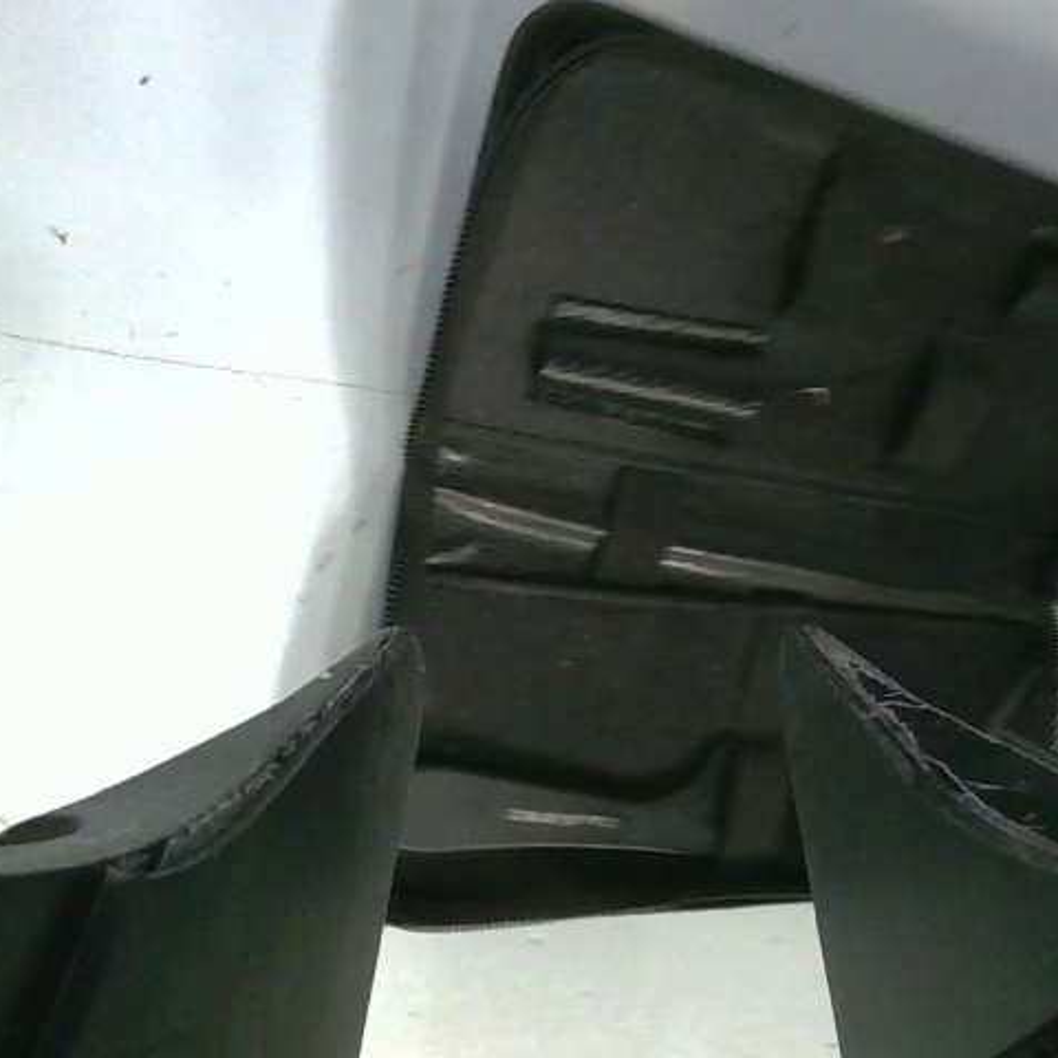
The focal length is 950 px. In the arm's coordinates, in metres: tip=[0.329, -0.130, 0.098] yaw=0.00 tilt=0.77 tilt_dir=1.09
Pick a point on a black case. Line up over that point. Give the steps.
Black case: at (825, 353)
Where the gripper would land: (460, 548)
Gap right in the picture ≈ 0.090 m
Gap up in the picture ≈ 0.043 m
Picture right, in the arm's axes = (cos(yaw), sin(yaw)) = (cos(0.00), sin(0.00)) = (1.000, 0.000)
Picture up, in the arm's axes = (-sin(yaw), cos(yaw)) = (0.000, 1.000)
Move = gap right × picture right + gap up × picture up = 0.090 × (1.000, 0.000) + 0.043 × (0.000, 1.000) = (0.090, 0.043) m
Goal = tip + move = (0.329, -0.130) + (0.090, 0.043) = (0.419, -0.087) m
Distance to move = √(0.090² + 0.043²) = 0.100 m
Lined up before moving (within 0.02 m)? 0.100 ≥ 0.02, so no
